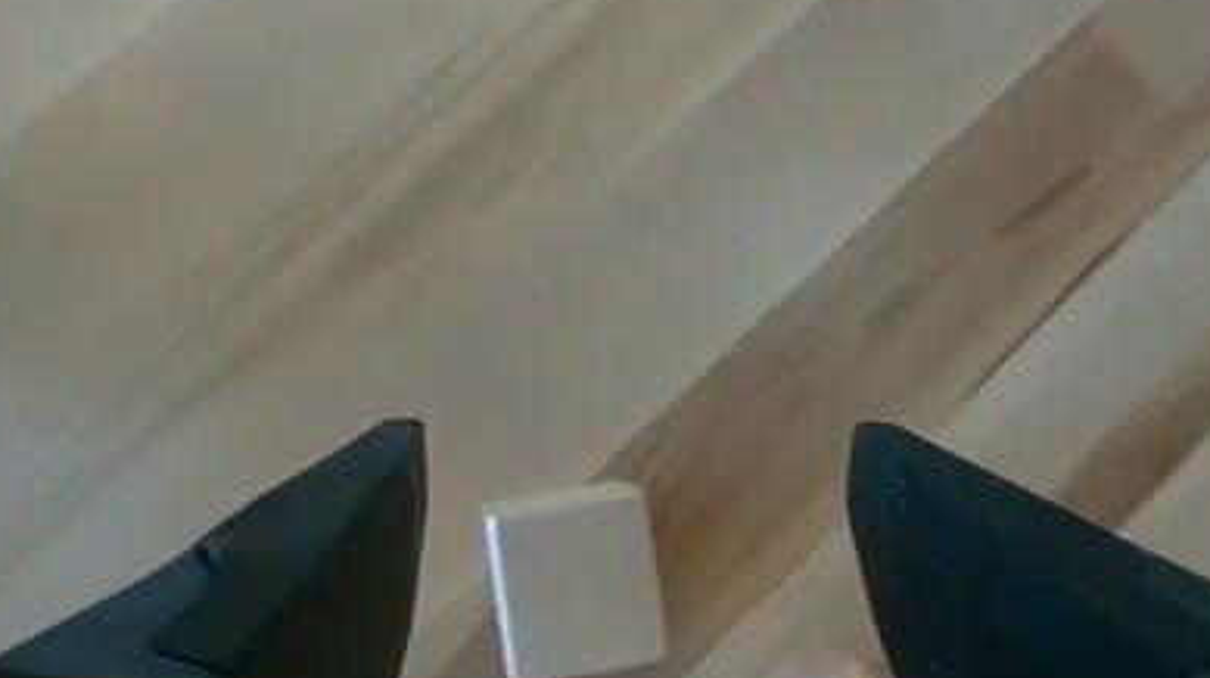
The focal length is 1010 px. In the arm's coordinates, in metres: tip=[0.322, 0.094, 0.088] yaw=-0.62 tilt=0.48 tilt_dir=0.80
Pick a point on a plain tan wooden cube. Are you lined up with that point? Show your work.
Plain tan wooden cube: pixel (573, 573)
Where the gripper would land: (575, 449)
Error right in the image ≈ 0.000 m
Error up in the image ≈ -0.026 m
Image right, in the arm's axes = (cos(yaw), sin(yaw)) = (cos(-0.62), sin(-0.62)) = (0.814, -0.581)
Image up, in the arm's axes = (-sin(yaw), cos(yaw)) = (0.581, 0.814)
Move = error right × image right + error up × image up = 0.000 × (0.814, -0.581) + (-0.026) × (0.581, 0.814) = (-0.015, -0.021) m
New position = tip + move = (0.322, 0.094) + (-0.015, -0.021) = (0.307, 0.073) m
Distance to move = √((-0.015)² + (-0.021)²) = 0.026 m
Lined up (within 0.02 m)? 0.026 ≥ 0.02, so no
